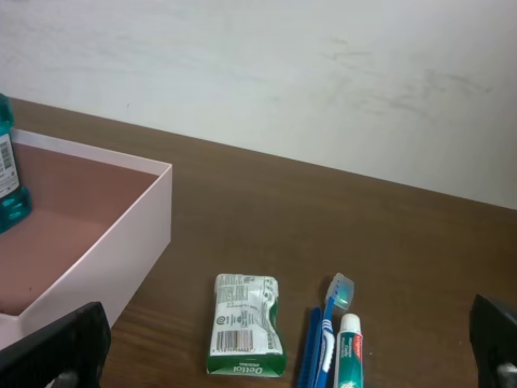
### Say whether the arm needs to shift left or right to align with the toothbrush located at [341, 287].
Right.

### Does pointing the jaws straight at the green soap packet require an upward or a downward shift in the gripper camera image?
Down.

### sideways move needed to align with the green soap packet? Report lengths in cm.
Left by 2.1cm.

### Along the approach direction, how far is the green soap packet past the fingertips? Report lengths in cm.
10.1cm.

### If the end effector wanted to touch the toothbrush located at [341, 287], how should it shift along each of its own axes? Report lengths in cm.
Right by 6.4cm, down by 15.6cm and forward by 20.3cm.

